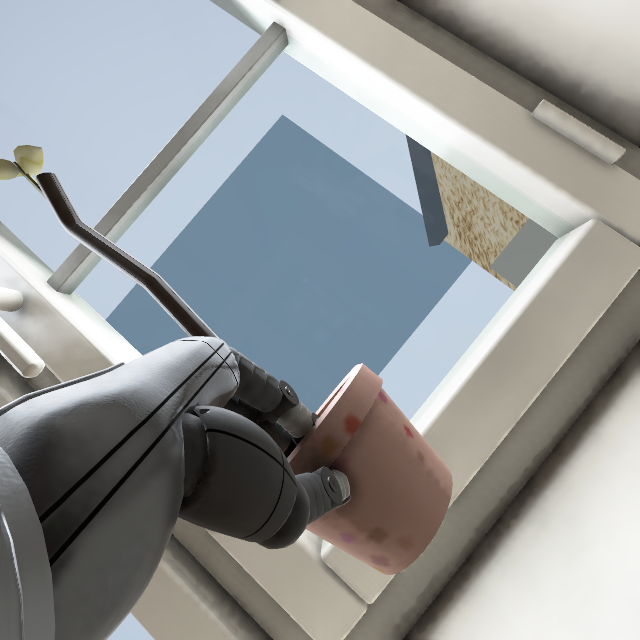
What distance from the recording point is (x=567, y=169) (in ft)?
1.025

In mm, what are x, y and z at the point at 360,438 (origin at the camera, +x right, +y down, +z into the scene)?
(18, 53, 144)

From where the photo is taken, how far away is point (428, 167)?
139.52 inches

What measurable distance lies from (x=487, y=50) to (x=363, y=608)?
58.1cm

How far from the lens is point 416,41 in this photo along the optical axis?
344mm

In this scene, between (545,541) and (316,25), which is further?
(316,25)

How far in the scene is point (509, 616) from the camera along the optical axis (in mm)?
233

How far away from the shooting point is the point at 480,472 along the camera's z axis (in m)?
0.315

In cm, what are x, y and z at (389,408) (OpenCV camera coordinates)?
(3.5, 4.5, 16.3)

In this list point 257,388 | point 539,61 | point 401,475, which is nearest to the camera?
point 257,388

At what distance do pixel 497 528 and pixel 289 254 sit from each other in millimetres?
10500

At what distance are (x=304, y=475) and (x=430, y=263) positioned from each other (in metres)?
10.638

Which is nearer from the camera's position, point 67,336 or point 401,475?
point 401,475

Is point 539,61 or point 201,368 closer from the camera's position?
point 201,368

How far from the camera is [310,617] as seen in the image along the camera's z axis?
11.27 inches

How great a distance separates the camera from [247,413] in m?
0.139

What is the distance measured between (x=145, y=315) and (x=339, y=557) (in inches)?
468.48

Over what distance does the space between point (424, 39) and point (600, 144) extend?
0.741ft

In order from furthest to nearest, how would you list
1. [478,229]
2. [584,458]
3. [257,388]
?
[478,229] > [584,458] > [257,388]

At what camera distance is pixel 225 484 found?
2.78 inches

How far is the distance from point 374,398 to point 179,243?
39.431 ft

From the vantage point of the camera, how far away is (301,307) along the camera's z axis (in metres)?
10.233

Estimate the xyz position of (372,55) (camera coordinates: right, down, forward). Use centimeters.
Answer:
(5.6, -28.2, 34.6)
